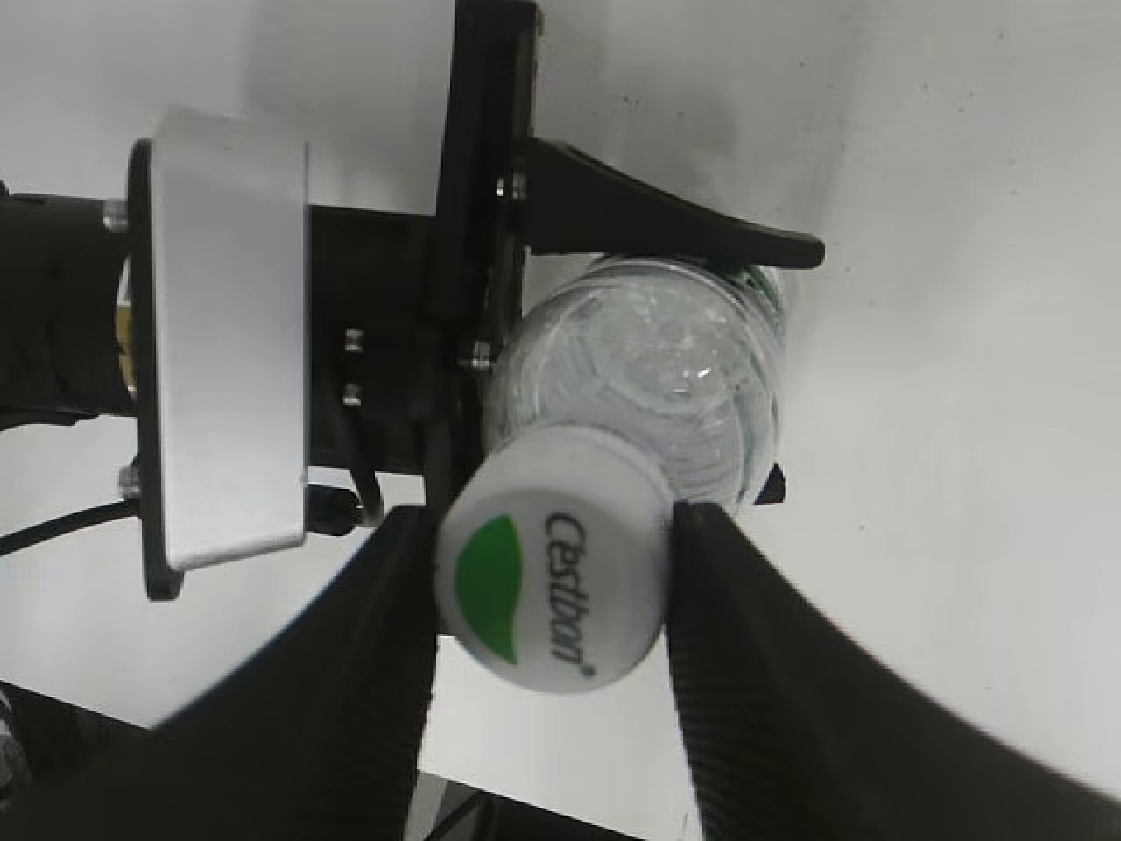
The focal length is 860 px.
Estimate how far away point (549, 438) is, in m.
0.110
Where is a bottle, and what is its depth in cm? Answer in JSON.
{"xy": [633, 395], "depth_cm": 14.5}
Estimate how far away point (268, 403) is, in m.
0.128
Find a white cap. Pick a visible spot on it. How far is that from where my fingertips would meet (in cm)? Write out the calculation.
Where the fingertips would meet: at (556, 568), depth ~ 12.1 cm
White cap: at (554, 538), depth ~ 10.2 cm
Forward = object depth - fingertip depth = 10.2 - 12.1 = -1.9 cm
Right of the fingertips ~ 0.0 cm
Down from the fingertips ~ -0.7 cm
Straight-line distance = sqrt(forward**2 + right**2 + down**2) = sqrt((-1.9)**2 + 0.0**2 + (-0.7)**2) = 2.0 cm
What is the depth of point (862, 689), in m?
0.075
